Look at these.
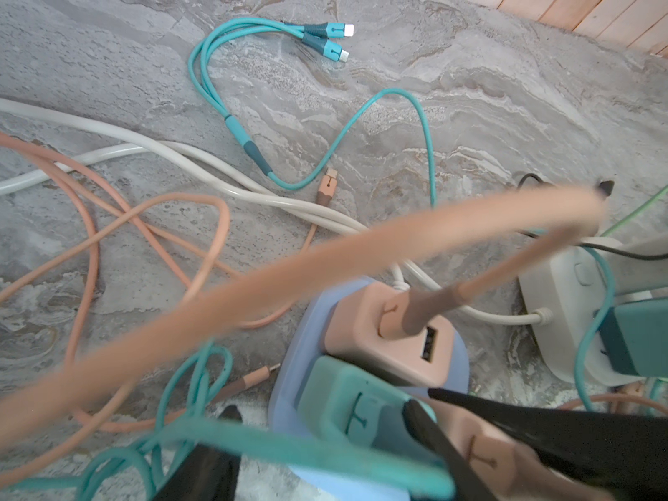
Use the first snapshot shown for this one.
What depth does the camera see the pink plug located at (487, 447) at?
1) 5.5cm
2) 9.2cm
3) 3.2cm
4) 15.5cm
2
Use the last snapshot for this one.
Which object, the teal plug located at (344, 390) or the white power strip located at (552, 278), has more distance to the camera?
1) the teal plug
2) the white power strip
2
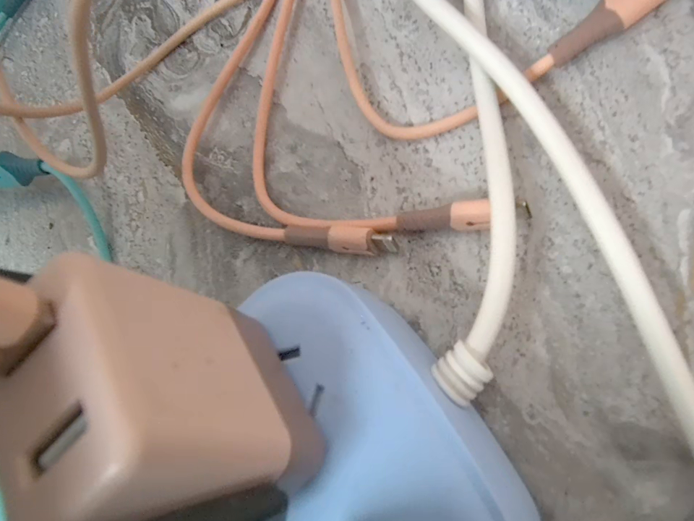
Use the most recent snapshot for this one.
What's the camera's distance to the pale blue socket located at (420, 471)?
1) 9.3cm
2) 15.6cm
1
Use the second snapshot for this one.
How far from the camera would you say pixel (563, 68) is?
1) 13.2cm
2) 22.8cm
1
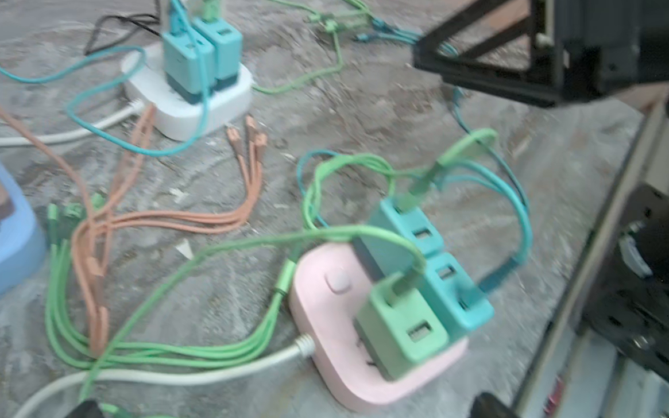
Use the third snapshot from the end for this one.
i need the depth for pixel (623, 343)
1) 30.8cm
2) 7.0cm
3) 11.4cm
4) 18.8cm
4
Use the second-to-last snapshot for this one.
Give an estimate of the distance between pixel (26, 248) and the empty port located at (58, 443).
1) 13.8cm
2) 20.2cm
2
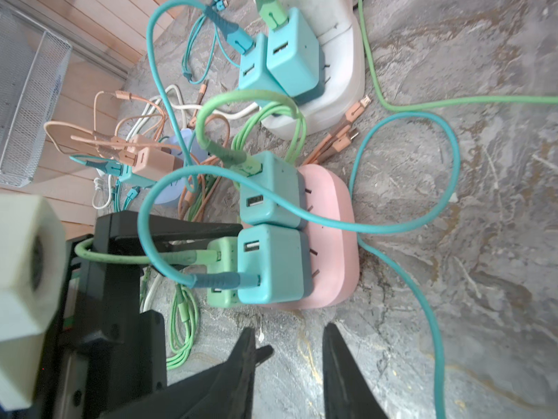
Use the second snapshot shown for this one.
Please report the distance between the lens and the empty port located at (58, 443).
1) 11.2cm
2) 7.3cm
2
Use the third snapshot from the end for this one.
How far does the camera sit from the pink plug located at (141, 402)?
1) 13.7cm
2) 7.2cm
2
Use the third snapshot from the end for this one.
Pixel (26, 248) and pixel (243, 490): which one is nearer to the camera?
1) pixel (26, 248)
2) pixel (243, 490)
2
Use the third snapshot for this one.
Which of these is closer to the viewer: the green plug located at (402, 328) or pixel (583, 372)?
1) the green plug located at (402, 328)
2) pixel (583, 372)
1
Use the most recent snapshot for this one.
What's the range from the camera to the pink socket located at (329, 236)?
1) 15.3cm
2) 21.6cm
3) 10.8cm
1
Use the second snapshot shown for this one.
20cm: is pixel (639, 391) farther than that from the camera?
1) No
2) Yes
1
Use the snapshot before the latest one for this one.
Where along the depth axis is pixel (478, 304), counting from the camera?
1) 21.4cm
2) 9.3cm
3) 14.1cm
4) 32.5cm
1
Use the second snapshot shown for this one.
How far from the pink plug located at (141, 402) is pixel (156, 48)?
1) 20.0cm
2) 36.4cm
1
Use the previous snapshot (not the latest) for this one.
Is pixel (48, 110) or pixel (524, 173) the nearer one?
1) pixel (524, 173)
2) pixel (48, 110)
2
